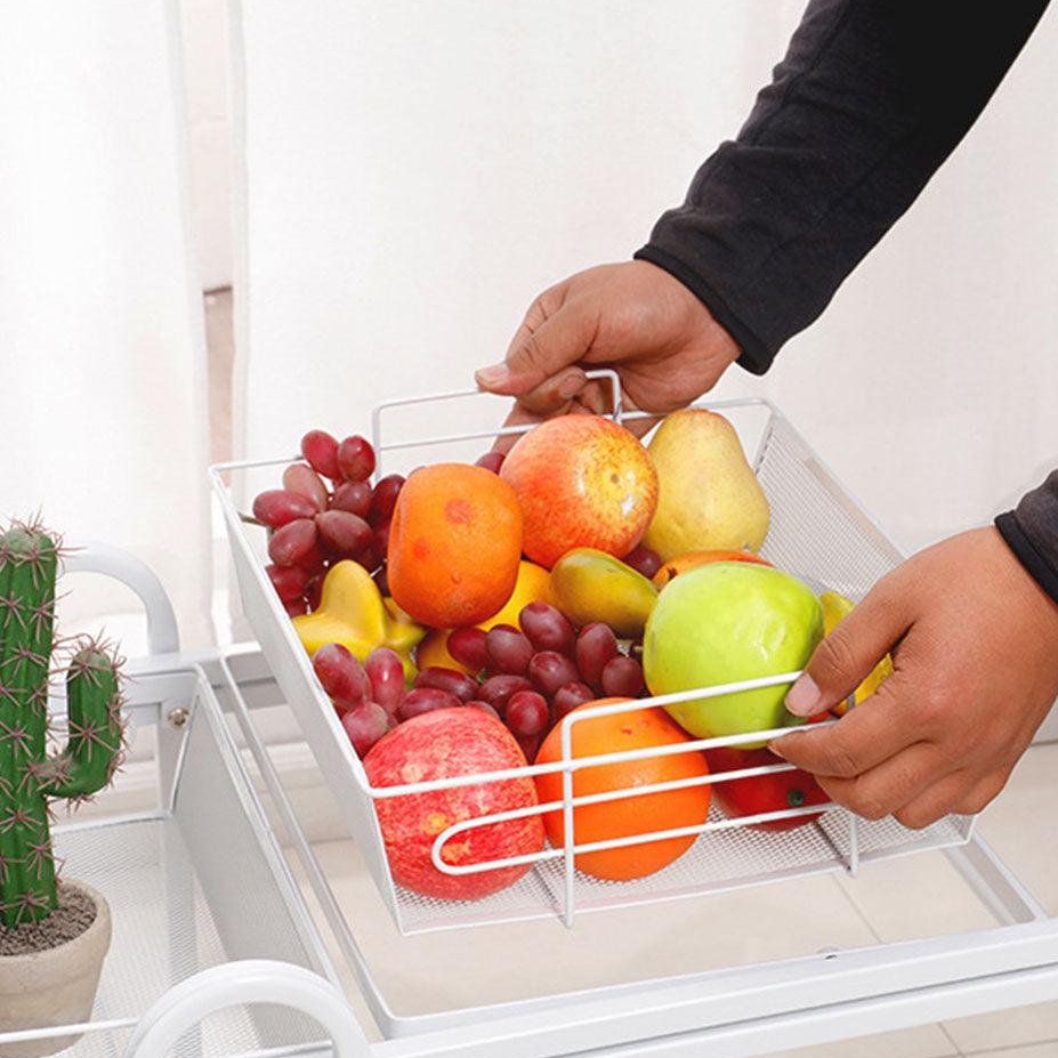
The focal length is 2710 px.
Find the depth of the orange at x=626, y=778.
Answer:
1.106 m.
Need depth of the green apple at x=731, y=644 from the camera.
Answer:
1.117 m.
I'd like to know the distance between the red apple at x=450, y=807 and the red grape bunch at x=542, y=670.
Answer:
0.100 m.
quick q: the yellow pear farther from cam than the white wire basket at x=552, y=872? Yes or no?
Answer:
Yes.
